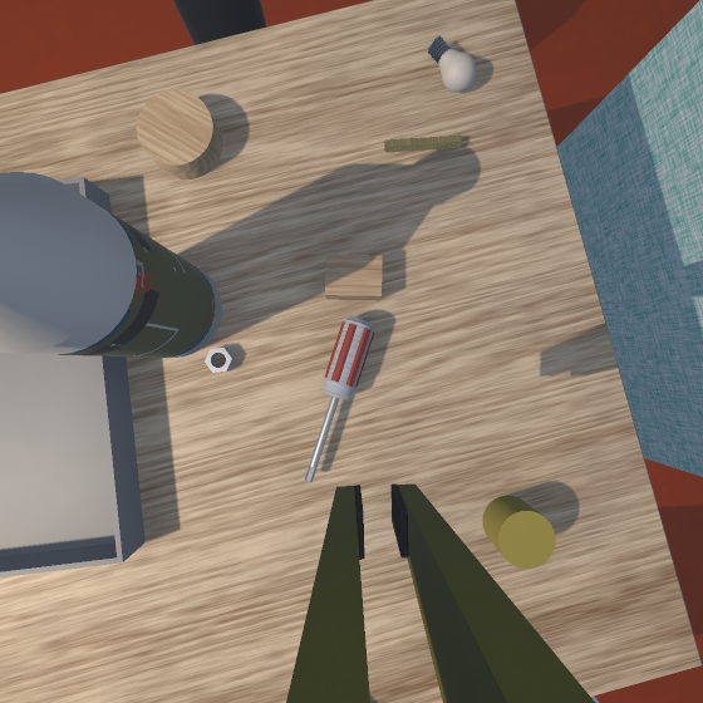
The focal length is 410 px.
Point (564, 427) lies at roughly 0.281 meters from the camera.
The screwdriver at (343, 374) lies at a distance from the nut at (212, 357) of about 0.091 meters.
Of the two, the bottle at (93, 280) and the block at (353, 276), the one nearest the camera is the bottle.
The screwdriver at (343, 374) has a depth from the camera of 0.259 meters.
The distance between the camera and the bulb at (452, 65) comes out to 0.266 meters.
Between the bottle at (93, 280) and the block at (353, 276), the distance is 0.154 meters.
